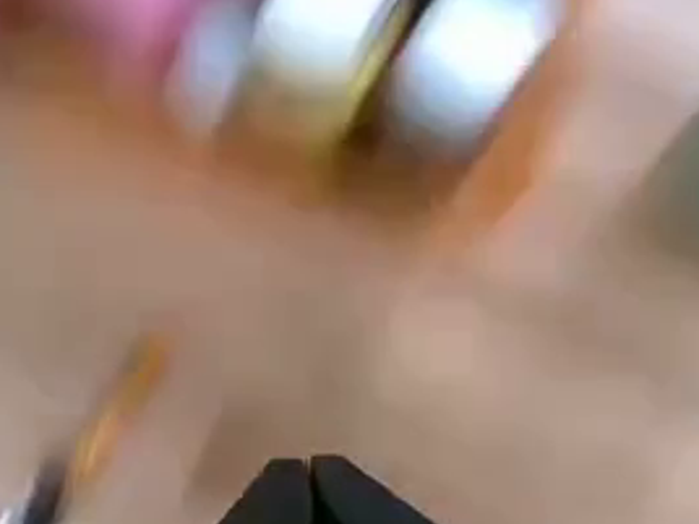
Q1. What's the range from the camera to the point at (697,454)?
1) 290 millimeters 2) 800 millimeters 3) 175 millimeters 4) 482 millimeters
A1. 1

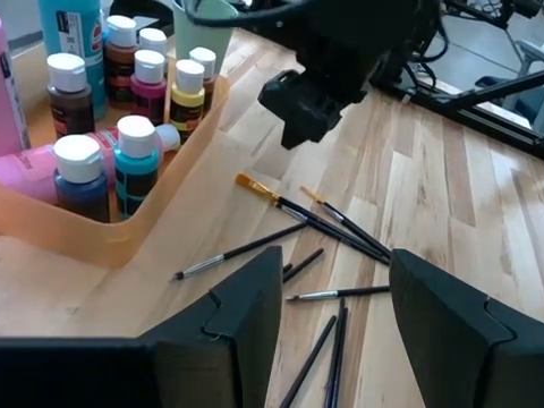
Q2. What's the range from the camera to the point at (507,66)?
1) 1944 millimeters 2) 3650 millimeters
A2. 2

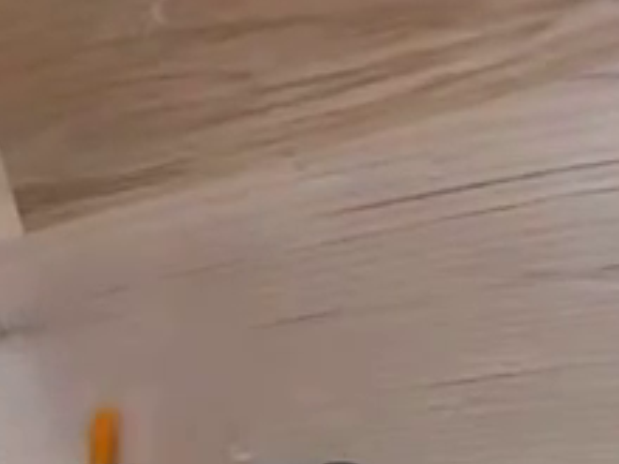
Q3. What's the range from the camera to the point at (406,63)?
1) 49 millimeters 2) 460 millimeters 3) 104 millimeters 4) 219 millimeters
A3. 3

